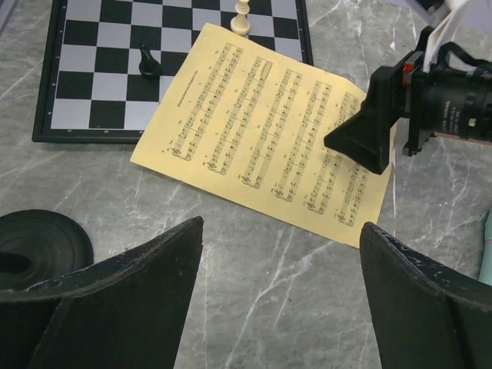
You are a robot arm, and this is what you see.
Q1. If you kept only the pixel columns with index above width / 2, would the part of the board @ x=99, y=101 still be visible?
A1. No

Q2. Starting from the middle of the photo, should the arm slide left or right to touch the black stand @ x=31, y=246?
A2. Left

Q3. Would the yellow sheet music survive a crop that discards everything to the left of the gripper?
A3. No

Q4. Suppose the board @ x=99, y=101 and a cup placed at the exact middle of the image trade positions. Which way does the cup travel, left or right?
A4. Left

